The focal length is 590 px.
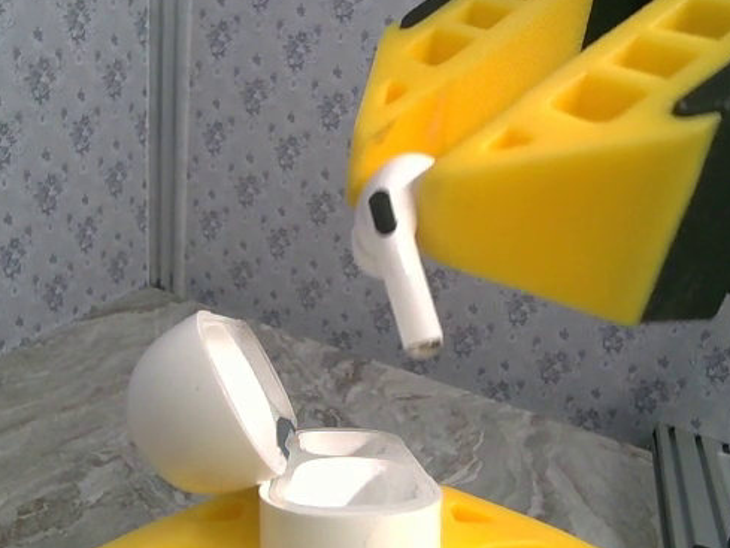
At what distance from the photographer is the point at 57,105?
66.4 cm

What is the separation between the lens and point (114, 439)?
539 mm

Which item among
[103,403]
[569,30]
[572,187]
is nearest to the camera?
[572,187]

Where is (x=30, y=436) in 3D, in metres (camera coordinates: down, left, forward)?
(0.153, 0.315, 0.522)

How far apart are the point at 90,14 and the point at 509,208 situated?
0.75 meters

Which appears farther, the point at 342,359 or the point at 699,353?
the point at 342,359

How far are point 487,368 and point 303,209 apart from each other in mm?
313

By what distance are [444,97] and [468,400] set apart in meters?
0.66

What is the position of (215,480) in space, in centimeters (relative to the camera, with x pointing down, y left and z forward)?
(2.7, 2.0, 7.5)

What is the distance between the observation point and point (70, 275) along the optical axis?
740 mm

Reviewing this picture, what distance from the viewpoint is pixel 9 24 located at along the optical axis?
588mm

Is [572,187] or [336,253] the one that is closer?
[572,187]

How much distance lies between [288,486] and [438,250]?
0.121 ft

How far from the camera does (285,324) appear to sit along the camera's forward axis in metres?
0.83

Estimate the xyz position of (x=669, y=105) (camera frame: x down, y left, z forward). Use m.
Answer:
(-0.020, -0.037, 0.074)

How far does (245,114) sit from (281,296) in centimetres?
24.9

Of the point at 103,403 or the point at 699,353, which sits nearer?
the point at 103,403

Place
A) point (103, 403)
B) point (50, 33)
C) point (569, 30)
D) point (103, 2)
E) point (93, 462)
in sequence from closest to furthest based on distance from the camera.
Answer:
point (569, 30)
point (93, 462)
point (103, 403)
point (50, 33)
point (103, 2)

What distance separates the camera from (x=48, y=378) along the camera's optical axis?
60.8 cm

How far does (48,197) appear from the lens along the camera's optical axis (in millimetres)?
681

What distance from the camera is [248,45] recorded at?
0.73 m

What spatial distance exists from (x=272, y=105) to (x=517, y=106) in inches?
27.83

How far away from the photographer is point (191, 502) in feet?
1.59
